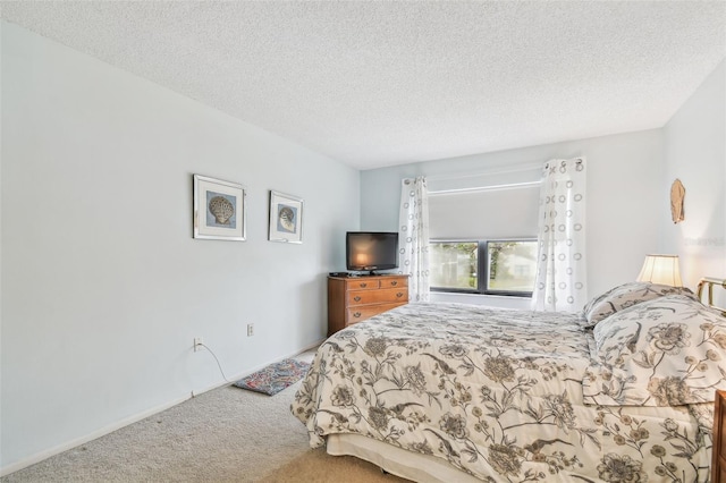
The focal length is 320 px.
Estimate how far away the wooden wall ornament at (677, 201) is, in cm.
275.0
